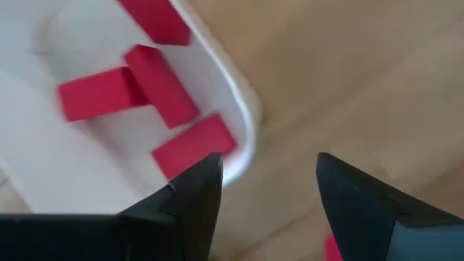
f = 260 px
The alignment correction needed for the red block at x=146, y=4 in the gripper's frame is 7 cm to the left and 7 cm up.
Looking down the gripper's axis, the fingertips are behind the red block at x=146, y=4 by 8 cm.
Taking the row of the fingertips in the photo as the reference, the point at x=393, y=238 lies below it.
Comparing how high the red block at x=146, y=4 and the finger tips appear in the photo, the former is higher.
